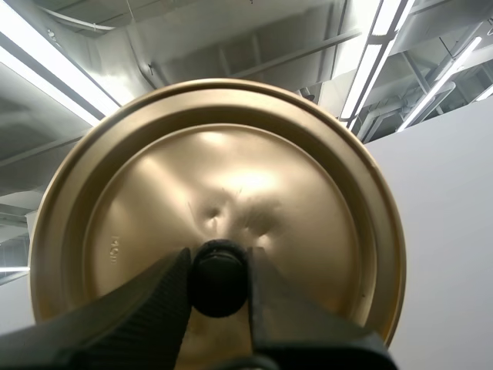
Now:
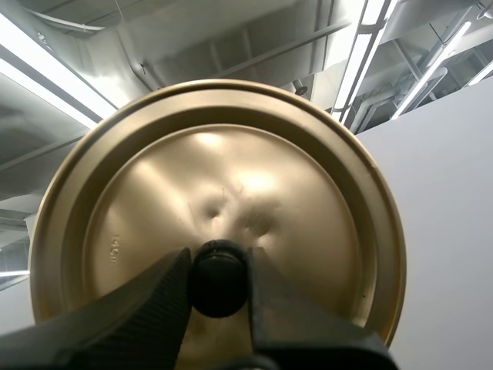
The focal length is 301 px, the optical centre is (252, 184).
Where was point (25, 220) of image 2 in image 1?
[26, 216]
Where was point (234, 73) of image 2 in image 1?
[242, 78]
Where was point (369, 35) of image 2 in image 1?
[379, 46]
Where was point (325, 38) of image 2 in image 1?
[334, 47]
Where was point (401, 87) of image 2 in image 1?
[408, 100]
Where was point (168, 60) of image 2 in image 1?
[176, 62]
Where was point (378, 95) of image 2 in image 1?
[385, 107]
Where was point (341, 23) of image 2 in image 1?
[351, 32]
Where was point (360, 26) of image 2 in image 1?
[370, 36]
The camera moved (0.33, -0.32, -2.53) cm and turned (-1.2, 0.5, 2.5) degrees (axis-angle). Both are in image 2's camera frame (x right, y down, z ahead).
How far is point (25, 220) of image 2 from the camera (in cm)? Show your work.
In image 1: (26, 216)
Lens distortion: small
Without the rotation = (26, 216) rotated by (1.2, -0.5, -2.5) degrees = (24, 220)
Disparity in x = 24 − 25 = -1 px, too small to triangulate
Depth by eye ≈ 354.9 cm
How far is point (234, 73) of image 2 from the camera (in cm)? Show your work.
In image 1: (242, 78)
Lens distortion: small
Without the rotation = (242, 78) rotated by (1.2, -0.5, -2.5) degrees = (234, 71)
Disparity in y = 71 − 73 = -2 px, too small to triangulate
Depth by eye ≈ 231.4 cm
